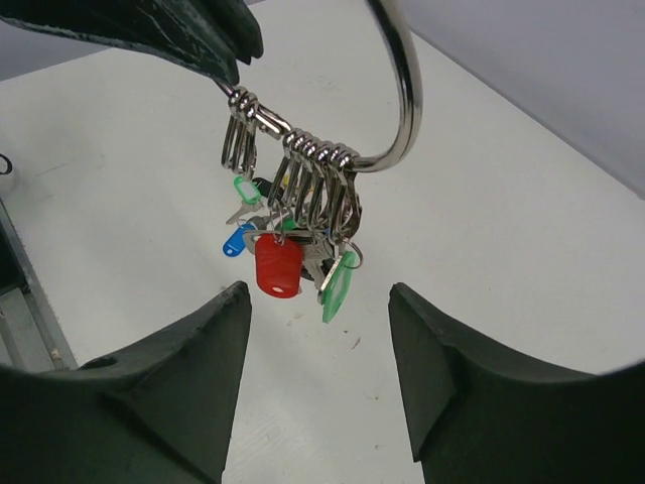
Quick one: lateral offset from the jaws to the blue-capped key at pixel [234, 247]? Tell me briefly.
Roughly 102 mm left.

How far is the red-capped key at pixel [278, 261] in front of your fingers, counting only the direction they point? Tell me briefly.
About 24 mm along the axis.

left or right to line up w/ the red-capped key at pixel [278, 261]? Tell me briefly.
Left, as far as I can tell.

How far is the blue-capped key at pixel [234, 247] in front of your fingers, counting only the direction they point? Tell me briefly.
204 mm or so.

